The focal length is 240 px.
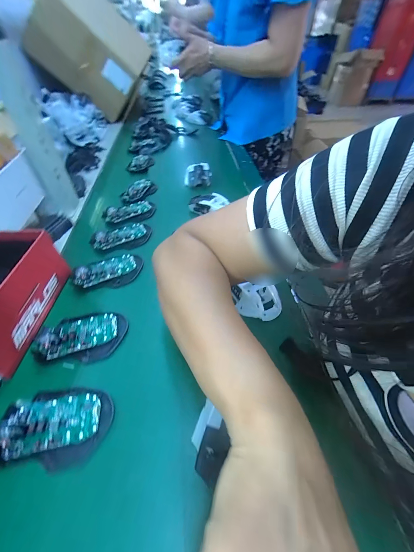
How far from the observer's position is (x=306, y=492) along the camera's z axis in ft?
0.362

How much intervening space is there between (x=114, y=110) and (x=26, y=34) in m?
0.318

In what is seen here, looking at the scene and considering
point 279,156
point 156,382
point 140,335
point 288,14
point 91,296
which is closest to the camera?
point 156,382

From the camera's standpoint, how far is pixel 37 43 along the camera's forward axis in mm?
807

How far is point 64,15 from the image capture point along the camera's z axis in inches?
29.69

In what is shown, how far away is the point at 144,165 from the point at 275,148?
475mm

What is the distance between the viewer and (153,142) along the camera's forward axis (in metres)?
0.800

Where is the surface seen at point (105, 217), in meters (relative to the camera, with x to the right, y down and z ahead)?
(-0.218, -0.126, 0.510)

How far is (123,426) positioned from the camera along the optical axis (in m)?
0.267

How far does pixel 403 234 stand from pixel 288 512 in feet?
0.593

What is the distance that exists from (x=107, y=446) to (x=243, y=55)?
885mm

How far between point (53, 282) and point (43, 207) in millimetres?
236

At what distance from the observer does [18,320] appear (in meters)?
0.307

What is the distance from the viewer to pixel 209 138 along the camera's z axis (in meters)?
0.896

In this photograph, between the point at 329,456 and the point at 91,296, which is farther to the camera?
the point at 91,296

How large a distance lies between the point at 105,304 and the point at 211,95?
1.327m

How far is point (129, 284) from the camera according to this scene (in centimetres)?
39.5

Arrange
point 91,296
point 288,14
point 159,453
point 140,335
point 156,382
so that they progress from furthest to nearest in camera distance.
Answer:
point 288,14 → point 91,296 → point 140,335 → point 156,382 → point 159,453

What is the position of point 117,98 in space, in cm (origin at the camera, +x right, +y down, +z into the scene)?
(-36.2, -71.8, 95.9)

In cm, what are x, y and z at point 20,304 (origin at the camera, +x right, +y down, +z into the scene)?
(-24.4, 3.8, 31.1)

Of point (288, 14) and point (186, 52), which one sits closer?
point (288, 14)

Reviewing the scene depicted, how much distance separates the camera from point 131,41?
99.8 cm

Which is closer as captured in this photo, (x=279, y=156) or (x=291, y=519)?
(x=291, y=519)
